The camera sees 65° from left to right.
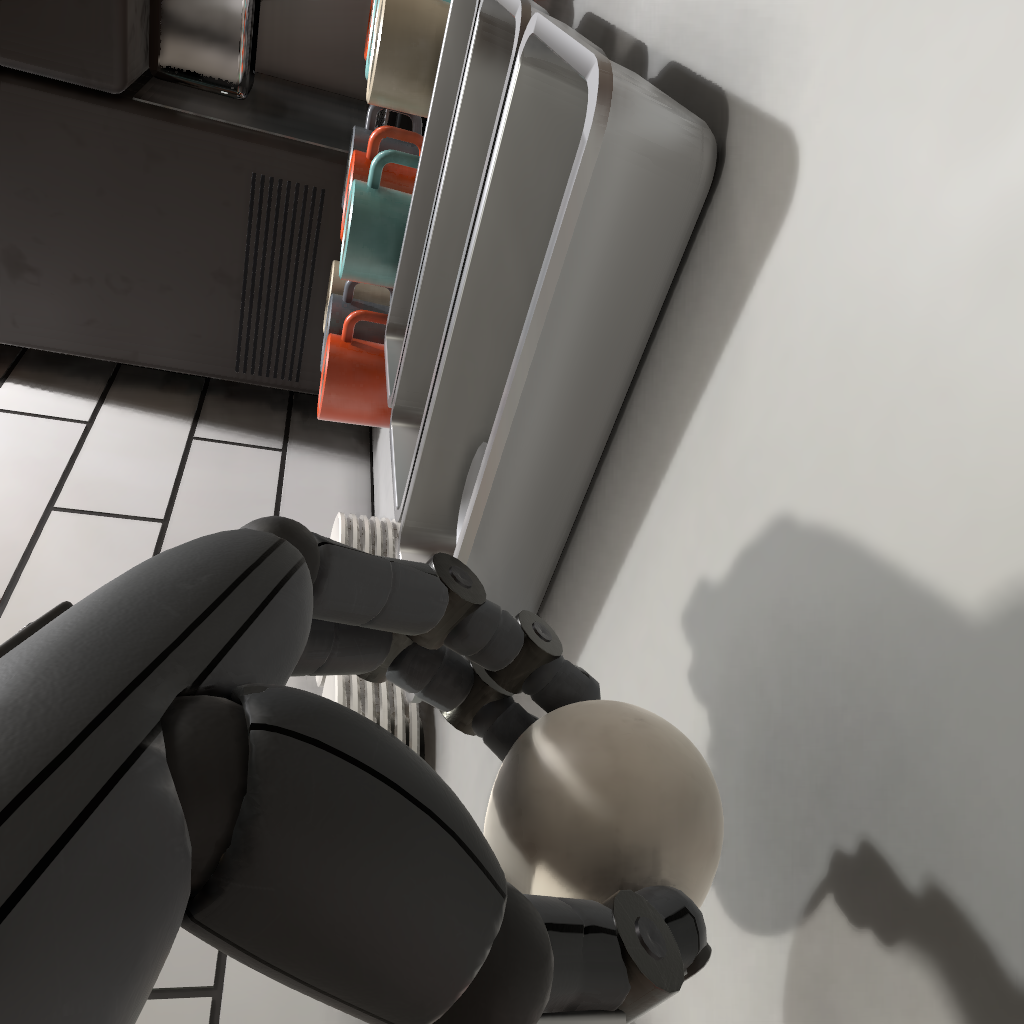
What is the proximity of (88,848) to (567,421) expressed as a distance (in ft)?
0.735

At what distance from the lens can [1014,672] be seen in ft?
0.404

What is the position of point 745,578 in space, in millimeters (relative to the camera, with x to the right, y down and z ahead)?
(57, 16, 195)

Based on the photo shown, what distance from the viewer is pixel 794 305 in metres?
0.190

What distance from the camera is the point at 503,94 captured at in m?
0.317

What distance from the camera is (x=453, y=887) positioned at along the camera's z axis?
3.20 inches

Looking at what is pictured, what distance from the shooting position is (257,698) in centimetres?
8.0

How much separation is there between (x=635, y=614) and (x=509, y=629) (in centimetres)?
10.4

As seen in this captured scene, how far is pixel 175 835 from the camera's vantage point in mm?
68

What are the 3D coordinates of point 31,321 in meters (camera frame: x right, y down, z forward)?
(-0.545, -0.216, 0.909)

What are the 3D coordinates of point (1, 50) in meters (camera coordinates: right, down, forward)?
(-0.478, -0.432, 0.751)

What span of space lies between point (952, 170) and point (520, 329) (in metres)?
0.227

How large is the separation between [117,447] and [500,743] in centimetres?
85.2

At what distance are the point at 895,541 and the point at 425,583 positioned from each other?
0.088m

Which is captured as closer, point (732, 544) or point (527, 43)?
point (732, 544)

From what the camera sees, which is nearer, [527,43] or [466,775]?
[527,43]

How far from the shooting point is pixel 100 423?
91.2cm

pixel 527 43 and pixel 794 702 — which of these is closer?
pixel 794 702

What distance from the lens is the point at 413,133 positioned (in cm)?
68.0

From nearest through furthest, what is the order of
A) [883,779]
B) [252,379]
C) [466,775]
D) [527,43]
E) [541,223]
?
1. [883,779]
2. [527,43]
3. [541,223]
4. [466,775]
5. [252,379]

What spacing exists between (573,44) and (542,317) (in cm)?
7.9

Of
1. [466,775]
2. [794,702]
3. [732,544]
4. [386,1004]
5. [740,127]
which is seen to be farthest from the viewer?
[466,775]

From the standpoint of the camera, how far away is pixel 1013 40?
0.454ft
